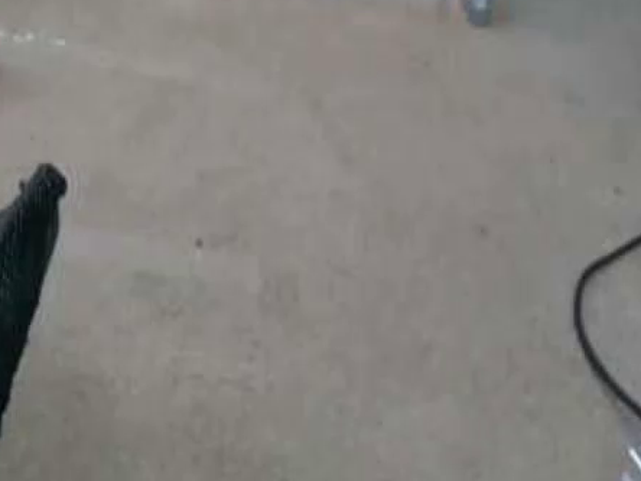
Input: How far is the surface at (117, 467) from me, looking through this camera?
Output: 52.8 cm
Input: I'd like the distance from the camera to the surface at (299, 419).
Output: 57.8 cm
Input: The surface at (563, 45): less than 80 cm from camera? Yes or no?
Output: no
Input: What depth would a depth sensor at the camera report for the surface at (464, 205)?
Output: 85.4 cm
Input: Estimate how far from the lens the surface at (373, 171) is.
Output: 89.6 cm
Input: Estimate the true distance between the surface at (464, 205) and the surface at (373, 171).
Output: 11.9 cm
